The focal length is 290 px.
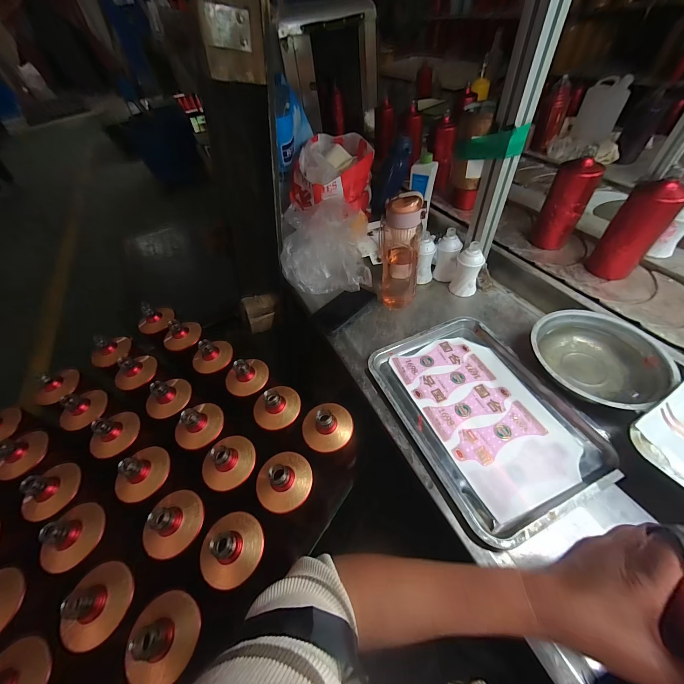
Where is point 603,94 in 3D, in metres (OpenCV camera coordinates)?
(0.941, -0.889, 1.041)

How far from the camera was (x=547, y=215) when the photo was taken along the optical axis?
67.1 centimetres

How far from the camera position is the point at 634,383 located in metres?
0.51

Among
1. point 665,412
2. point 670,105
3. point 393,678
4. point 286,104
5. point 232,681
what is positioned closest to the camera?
point 232,681

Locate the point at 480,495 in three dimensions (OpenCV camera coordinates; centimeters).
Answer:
(19.1, 21.2, 39.9)

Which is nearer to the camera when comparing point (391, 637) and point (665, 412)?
point (391, 637)

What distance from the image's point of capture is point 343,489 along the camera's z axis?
22.13 inches

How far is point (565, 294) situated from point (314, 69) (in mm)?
1312

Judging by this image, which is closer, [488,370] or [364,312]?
[488,370]

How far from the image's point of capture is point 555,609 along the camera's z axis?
0.778ft

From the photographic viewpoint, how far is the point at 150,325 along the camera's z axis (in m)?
0.65

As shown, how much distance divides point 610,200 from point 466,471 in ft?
2.94

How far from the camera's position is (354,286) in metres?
0.67

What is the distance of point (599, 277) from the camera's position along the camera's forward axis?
64.0 cm

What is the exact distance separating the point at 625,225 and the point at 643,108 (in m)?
0.81

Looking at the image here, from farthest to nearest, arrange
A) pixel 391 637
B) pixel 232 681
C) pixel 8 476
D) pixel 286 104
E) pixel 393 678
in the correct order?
1. pixel 286 104
2. pixel 8 476
3. pixel 393 678
4. pixel 391 637
5. pixel 232 681

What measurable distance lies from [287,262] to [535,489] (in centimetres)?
61.7

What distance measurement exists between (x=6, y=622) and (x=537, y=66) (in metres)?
1.01

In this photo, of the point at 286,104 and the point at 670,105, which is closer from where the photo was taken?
the point at 286,104

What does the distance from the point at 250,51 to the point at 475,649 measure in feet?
2.94

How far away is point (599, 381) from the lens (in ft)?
1.63

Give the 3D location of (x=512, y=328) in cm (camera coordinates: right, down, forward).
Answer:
(35.0, -2.7, 59.5)

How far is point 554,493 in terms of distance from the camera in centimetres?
39.7
